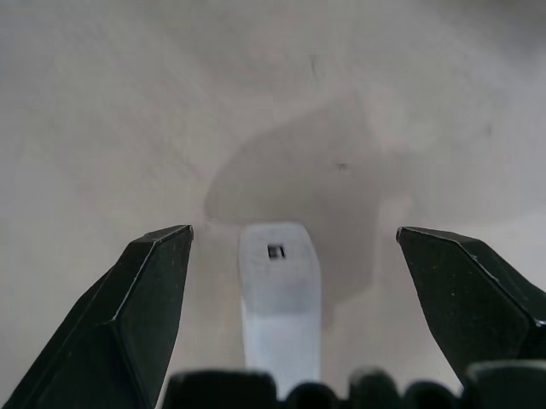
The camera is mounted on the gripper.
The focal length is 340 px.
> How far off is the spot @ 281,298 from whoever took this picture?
Approx. 9.9 cm.
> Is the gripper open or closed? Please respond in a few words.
The gripper is open.
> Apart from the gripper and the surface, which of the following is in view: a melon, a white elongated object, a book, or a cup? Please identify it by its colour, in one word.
White
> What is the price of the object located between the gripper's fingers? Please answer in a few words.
The photo cannot show that.
